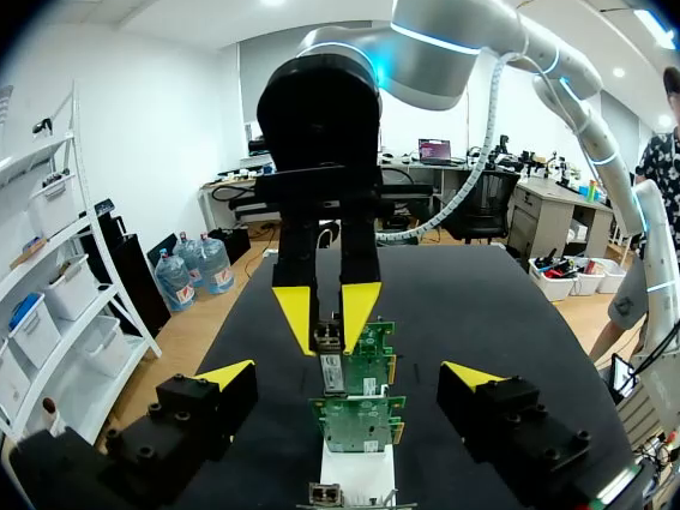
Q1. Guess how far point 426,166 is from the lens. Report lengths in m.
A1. 2.21

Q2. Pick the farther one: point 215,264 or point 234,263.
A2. point 234,263

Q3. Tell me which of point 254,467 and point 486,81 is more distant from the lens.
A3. point 486,81

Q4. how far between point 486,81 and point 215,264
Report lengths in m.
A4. 3.50

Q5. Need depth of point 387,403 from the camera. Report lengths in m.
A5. 0.15

